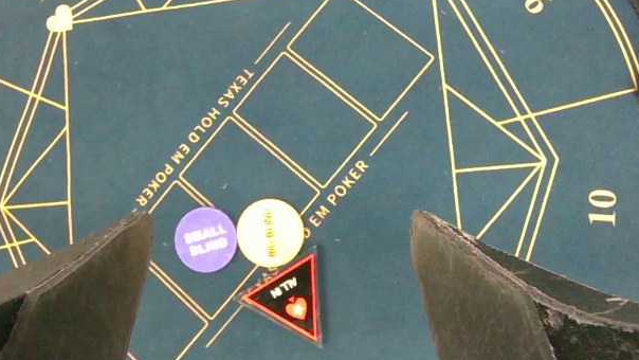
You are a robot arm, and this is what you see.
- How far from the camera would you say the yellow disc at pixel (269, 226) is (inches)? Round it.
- 13 inches
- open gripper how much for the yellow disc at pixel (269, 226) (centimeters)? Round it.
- 5 centimeters
